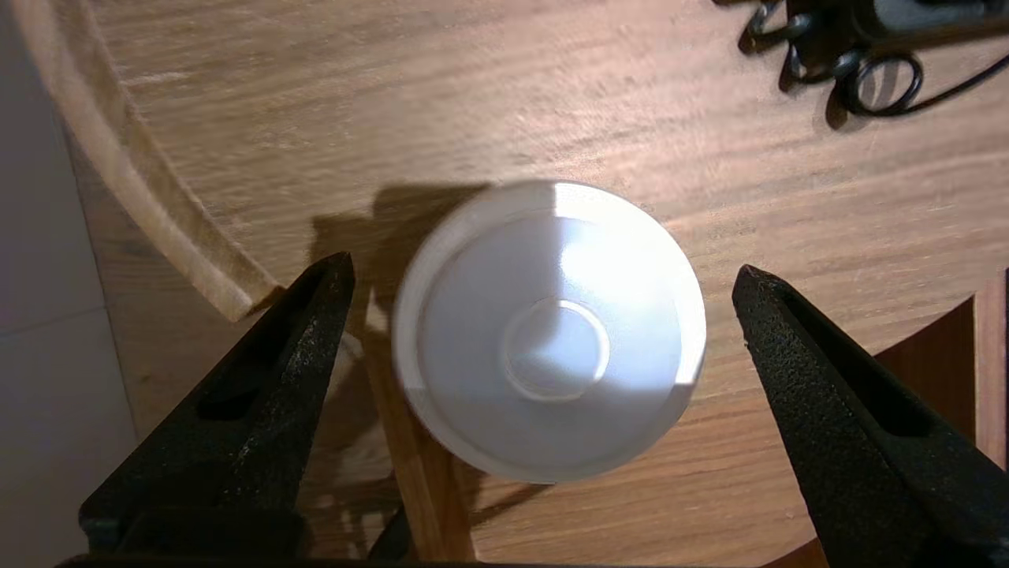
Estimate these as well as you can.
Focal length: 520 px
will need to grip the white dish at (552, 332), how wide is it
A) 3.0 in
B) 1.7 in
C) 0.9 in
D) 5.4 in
A
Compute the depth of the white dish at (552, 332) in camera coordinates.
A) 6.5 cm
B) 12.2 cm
B
